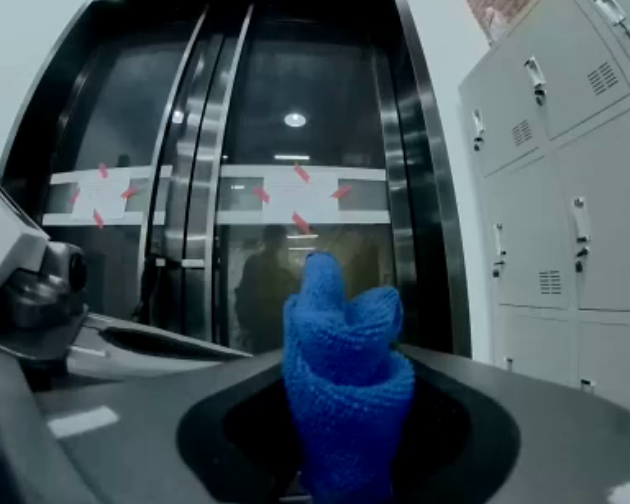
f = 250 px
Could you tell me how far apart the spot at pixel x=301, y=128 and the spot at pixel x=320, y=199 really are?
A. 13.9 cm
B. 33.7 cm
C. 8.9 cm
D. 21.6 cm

B.

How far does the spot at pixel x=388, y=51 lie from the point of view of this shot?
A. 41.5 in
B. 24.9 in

A.

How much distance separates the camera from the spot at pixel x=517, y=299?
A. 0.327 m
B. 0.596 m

B.

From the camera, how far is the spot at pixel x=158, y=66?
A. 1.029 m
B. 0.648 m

A.

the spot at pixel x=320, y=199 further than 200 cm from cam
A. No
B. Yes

A.

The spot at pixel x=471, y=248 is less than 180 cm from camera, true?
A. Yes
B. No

A.

